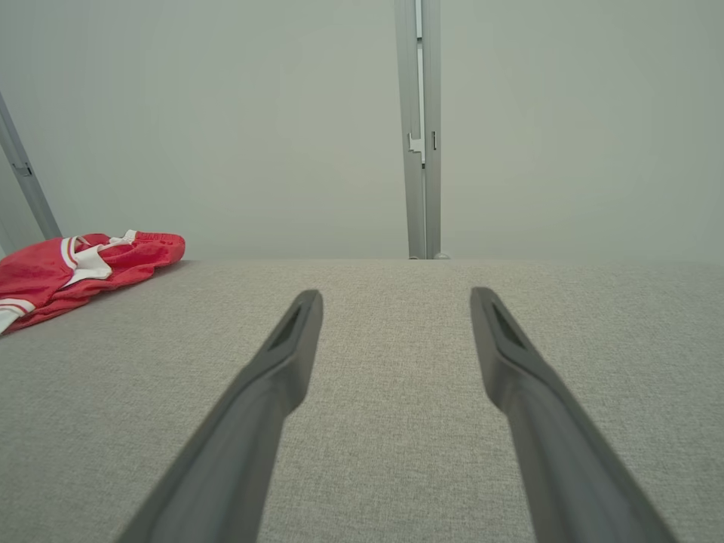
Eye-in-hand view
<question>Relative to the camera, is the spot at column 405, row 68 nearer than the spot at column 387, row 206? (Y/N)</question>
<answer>Y</answer>
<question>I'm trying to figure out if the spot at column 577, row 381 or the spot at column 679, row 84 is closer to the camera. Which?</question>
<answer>spot at column 577, row 381</answer>
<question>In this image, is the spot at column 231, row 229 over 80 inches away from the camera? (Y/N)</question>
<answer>N</answer>
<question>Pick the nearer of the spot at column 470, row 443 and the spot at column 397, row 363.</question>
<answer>spot at column 470, row 443</answer>
